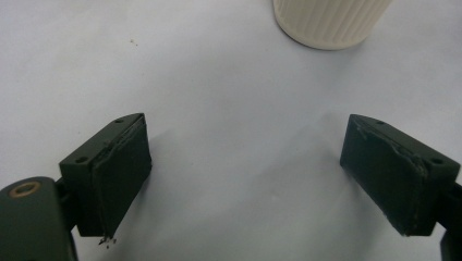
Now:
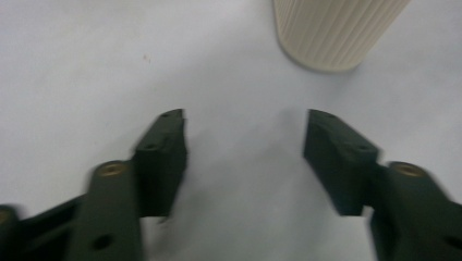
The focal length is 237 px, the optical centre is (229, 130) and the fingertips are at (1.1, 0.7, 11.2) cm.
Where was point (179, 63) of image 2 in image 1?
[168, 45]
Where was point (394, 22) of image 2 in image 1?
out of view
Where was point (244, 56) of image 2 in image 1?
[238, 34]
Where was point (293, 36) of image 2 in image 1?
[291, 12]
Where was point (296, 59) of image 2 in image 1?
[296, 37]
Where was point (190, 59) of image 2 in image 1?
[180, 40]
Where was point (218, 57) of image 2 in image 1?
[210, 37]
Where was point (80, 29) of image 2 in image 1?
[63, 14]
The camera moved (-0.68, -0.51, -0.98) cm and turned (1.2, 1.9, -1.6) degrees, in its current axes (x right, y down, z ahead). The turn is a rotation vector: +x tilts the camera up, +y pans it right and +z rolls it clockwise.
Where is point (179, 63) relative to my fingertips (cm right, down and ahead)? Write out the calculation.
Same point in image 1: (168, 45)
Lens distortion: small
Without the rotation = (168, 45) rotated by (-1.2, -1.9, 1.6) degrees = (162, 48)
Disparity in x = 162 − 179 = -17 px
Pixels from centre = 162 − 229 = -67 px
Depth = (focal length × move right − pixels from centre × move ahead) ÷ disparity = (237 × (-0.68) − (-67) × (-0.98)) ÷ (-17) = (-161.16 − 65.66) ÷ (-17) = -226.82 ÷ (-17) = 13.3 cm
Right of the camera = (x − centre x) × depth ÷ focal length = (179 − 229) × 13.3 ÷ 237 = -2.8 cm
Down from the camera = (y − centre y) × depth ÷ focal length = (63 − 130) × 13.3 ÷ 237 = -3.8 cm
Offset = (right, down, depth) − fingertips = (-2.8, -3.8, 13.3) − (1.1, 0.7, 11.2) = (-3.9, -4.5, 2.1) cm
Between the fingers? no
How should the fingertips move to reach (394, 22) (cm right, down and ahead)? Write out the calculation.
Same point in image 1: out of view, so can't triangulate
Depth ≈ 15.9 cm
Right of the camera = (x − centre x) × depth ÷ focal length = (394 − 229) × 15.9 ÷ 237 = 11.1 cm
Down from the camera = (y − centre y) × depth ÷ focal length = (22 − 130) × 15.9 ÷ 237 = -7.2 cm
Offset = (right, down, depth) − fingertips = (11.1, -7.2, 15.9) − (1.1, 0.7, 11.2) = (10.0, -7.9, 4.7) cm
Between the fingers? no
